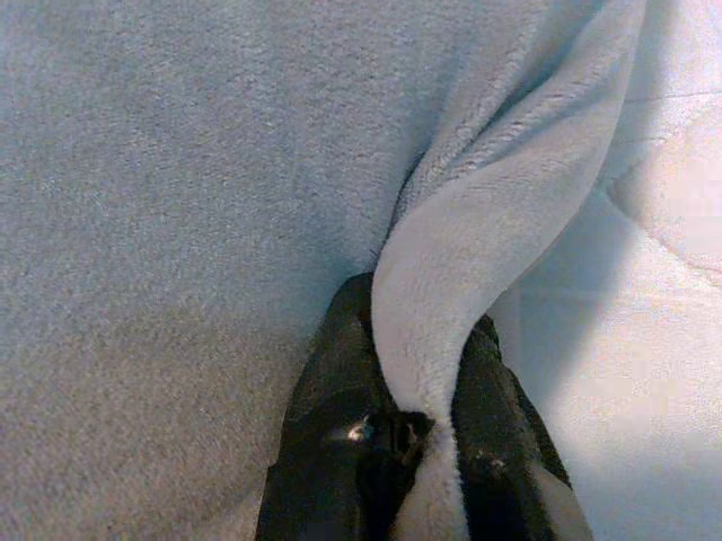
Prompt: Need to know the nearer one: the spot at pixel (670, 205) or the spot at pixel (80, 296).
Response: the spot at pixel (80, 296)

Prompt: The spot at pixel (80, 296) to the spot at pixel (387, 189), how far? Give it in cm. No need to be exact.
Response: 5cm

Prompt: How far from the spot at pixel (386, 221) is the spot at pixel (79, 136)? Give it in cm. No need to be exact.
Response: 5cm

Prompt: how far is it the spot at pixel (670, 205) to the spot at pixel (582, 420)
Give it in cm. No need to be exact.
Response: 5cm

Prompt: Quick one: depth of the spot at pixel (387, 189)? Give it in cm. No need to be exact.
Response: 8cm

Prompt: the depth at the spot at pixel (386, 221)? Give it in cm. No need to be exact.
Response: 9cm

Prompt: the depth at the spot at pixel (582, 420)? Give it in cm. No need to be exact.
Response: 10cm

